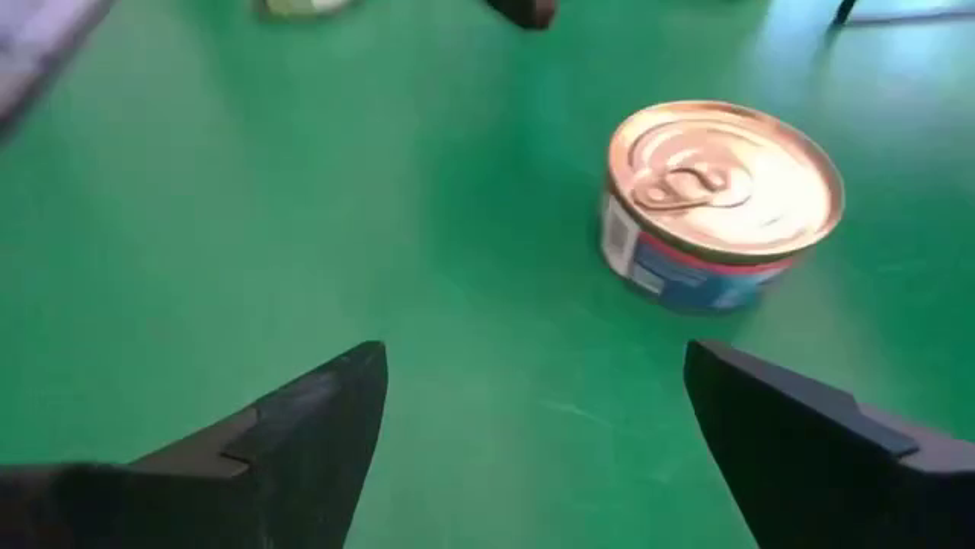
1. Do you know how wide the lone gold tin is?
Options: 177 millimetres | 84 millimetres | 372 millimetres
84 millimetres
